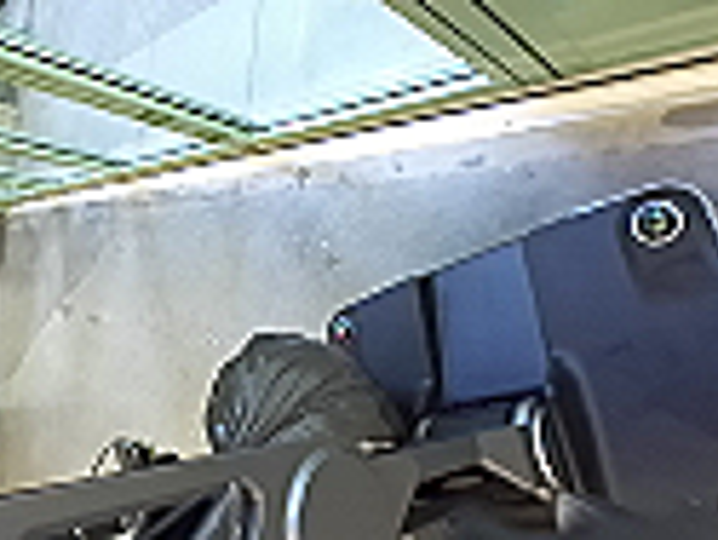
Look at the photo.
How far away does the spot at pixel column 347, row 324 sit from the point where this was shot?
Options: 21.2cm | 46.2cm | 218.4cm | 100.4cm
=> 100.4cm
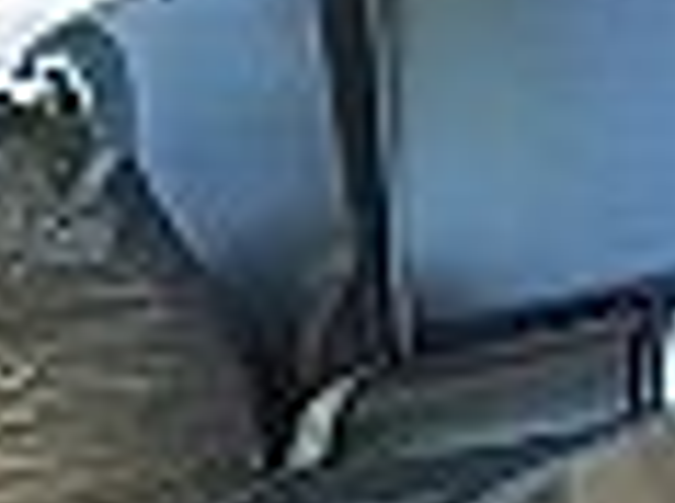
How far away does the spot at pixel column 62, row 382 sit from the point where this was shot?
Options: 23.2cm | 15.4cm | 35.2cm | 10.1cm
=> 35.2cm
